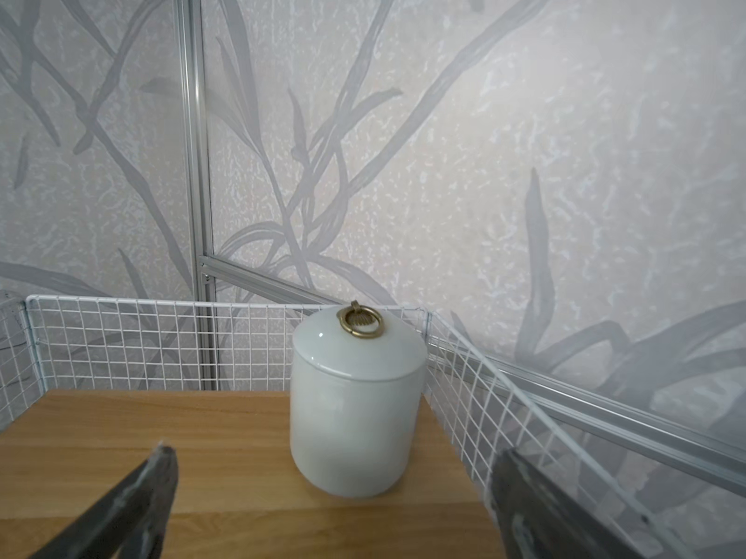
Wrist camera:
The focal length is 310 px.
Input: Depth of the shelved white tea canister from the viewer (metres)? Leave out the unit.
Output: 0.148
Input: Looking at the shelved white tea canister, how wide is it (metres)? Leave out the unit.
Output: 0.068
